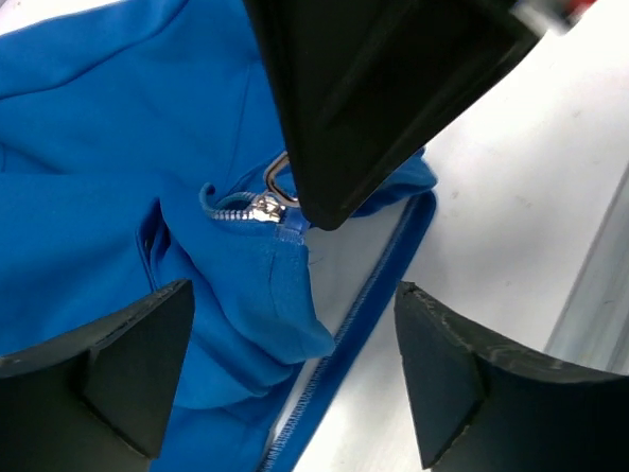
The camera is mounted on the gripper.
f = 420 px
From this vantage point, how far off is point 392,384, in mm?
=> 304 millimetres from the camera.
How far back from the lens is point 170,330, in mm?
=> About 125 millimetres from the camera.
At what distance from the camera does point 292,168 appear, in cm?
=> Maybe 12.7 centimetres.
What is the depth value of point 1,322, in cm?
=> 32.0 centimetres.
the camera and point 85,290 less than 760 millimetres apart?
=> Yes.
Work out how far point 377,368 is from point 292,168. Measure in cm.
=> The distance is about 22.5 centimetres.
